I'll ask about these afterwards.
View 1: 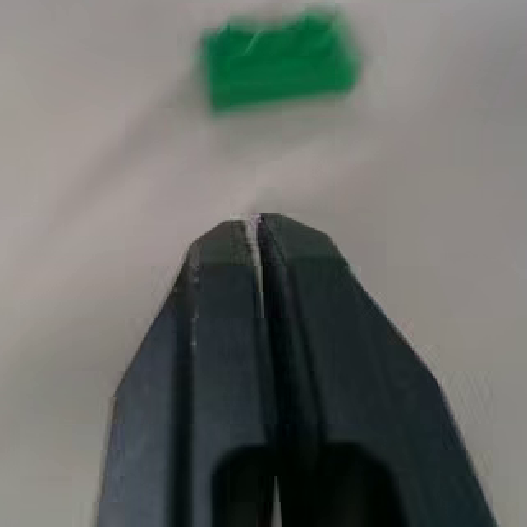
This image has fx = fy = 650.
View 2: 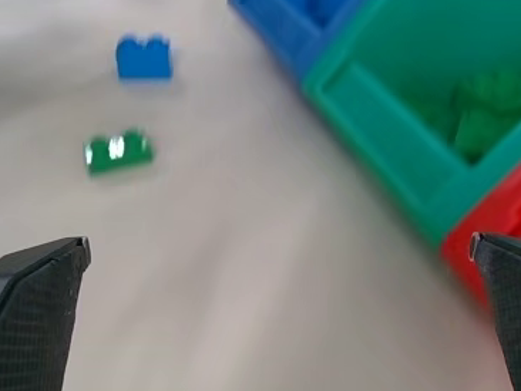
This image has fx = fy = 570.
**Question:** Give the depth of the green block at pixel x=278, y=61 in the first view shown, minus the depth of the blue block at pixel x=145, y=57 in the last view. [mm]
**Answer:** -202 millimetres

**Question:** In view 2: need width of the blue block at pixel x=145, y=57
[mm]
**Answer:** 33 millimetres

